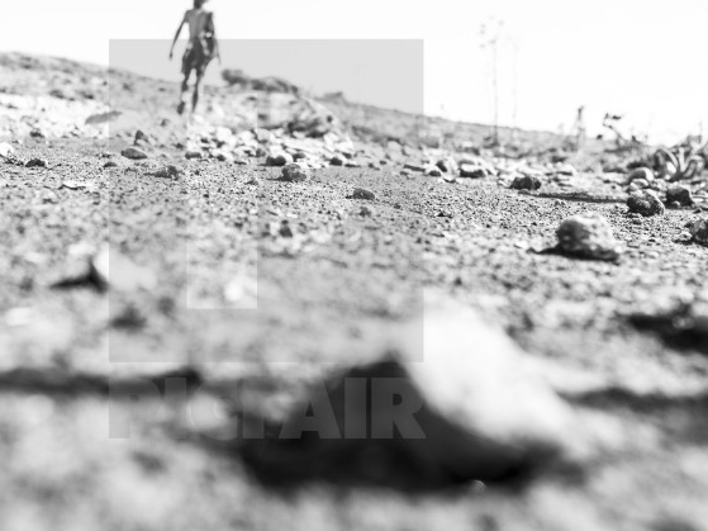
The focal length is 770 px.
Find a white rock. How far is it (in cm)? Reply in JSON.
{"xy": [484, 394], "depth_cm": 21.3}
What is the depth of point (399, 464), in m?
0.209
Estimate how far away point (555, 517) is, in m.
0.195
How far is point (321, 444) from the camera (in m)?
0.216
